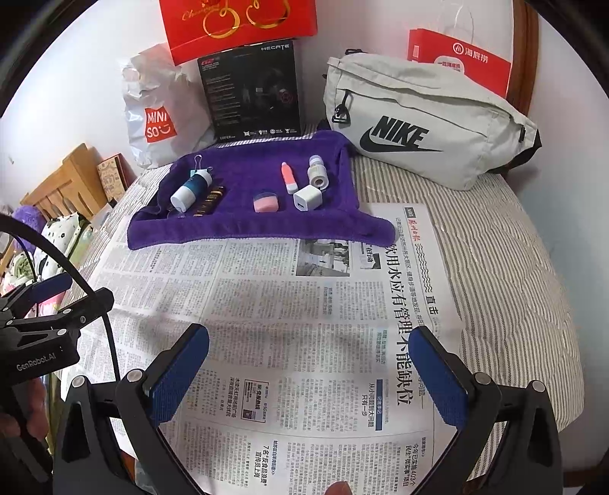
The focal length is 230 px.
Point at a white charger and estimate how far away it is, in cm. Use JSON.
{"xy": [309, 198], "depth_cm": 29.9}
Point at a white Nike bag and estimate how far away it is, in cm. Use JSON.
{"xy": [423, 119], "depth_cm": 29.1}
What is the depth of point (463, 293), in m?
0.228
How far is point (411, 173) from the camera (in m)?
0.376
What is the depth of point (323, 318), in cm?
22.4
